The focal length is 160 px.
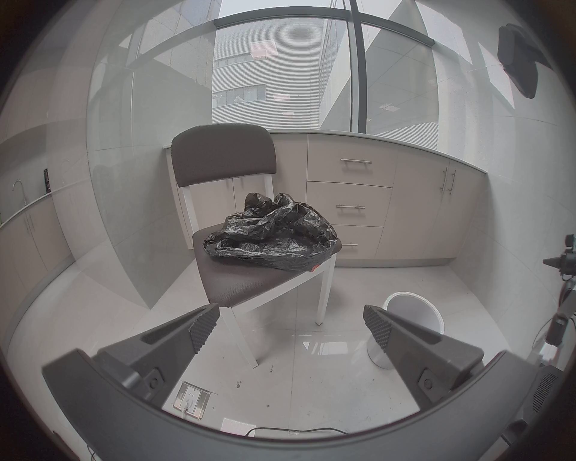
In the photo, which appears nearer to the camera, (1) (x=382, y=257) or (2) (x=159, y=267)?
(2) (x=159, y=267)

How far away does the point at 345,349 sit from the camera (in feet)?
1.694

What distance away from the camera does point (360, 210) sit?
0.764m

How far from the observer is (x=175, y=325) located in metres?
0.057

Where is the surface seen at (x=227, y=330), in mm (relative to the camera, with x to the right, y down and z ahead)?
(-272, 449, 597)

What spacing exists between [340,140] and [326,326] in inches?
33.21

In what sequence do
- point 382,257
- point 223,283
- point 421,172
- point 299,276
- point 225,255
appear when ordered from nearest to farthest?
point 223,283
point 225,255
point 299,276
point 421,172
point 382,257

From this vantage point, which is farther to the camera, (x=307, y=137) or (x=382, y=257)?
(x=382, y=257)

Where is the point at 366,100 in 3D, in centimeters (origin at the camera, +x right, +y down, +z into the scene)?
(56.2, -92.4, 83.1)

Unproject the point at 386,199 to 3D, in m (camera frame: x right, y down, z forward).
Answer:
(0.517, -0.160, 0.720)

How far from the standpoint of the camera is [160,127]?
59.5cm

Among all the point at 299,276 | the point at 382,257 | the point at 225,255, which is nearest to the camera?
the point at 225,255

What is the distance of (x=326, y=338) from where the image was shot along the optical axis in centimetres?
56.7

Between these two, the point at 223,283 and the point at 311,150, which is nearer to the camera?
the point at 223,283

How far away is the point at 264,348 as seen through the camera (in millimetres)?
532

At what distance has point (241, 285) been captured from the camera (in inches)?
10.91

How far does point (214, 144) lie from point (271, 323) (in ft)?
2.493

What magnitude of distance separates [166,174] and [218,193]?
0.352 m

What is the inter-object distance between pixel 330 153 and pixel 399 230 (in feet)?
1.965

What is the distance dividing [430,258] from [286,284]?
114.5cm

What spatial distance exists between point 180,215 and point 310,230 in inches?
34.82

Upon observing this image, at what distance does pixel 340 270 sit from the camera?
38.44 inches

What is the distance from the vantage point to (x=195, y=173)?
0.448 m
